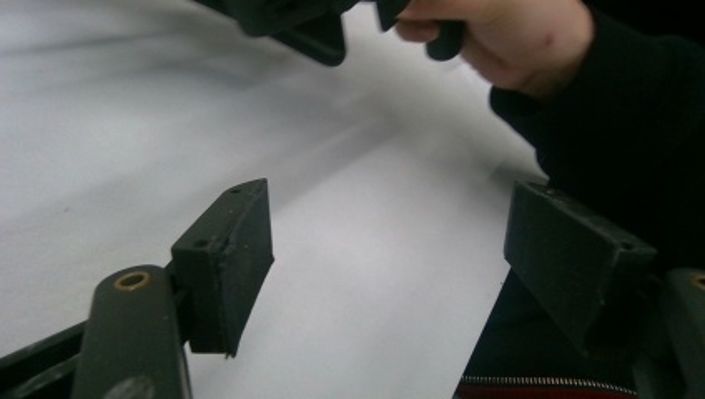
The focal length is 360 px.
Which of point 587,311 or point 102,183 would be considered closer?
point 587,311

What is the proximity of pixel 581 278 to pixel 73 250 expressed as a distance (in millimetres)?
166

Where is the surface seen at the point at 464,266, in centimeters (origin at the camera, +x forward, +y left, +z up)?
(24.8, -7.7, -4.6)

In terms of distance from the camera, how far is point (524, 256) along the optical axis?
100 mm

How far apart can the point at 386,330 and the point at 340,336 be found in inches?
1.15

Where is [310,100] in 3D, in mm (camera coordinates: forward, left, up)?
(237, 28, 65)

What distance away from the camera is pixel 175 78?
19.1cm

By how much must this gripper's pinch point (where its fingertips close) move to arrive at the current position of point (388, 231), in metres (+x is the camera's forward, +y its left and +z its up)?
(0.112, -0.012, -0.018)

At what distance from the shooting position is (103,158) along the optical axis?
155mm

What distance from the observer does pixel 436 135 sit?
29.7 cm

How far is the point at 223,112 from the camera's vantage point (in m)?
0.20

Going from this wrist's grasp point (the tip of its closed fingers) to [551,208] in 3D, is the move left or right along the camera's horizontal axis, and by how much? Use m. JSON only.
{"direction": "right", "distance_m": 0.039}

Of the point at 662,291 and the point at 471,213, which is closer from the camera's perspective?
the point at 662,291

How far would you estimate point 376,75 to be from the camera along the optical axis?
0.29 m

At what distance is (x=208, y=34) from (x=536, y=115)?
229 mm

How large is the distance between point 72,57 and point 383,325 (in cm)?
20.0

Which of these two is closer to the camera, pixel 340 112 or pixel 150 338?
pixel 150 338

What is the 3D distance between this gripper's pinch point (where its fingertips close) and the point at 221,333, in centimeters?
5.9

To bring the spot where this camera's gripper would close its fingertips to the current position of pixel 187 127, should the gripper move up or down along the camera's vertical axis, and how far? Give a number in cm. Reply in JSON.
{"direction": "up", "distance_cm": 3.9}

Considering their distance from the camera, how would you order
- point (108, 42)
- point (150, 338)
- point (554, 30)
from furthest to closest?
point (554, 30) → point (108, 42) → point (150, 338)

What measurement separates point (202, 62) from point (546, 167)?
0.28m

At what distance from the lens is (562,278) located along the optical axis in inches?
3.35

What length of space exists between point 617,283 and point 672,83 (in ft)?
0.81

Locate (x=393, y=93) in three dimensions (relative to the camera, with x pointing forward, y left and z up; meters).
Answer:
(0.290, -0.033, 0.085)

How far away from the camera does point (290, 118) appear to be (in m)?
0.22

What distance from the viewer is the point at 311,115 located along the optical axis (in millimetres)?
232

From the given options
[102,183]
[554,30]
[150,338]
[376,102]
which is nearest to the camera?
[150,338]
